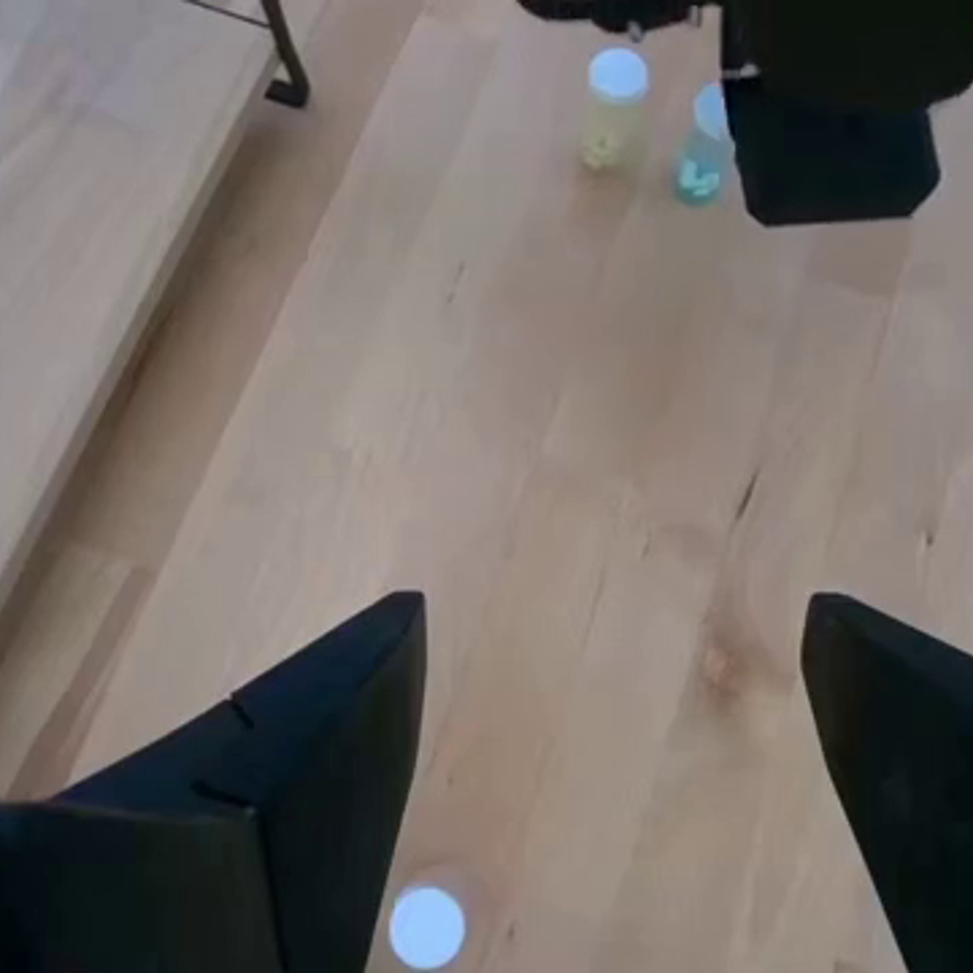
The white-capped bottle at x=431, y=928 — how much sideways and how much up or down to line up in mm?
46 mm to the left; 190 mm down
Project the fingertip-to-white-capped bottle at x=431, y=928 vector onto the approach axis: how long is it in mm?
137 mm
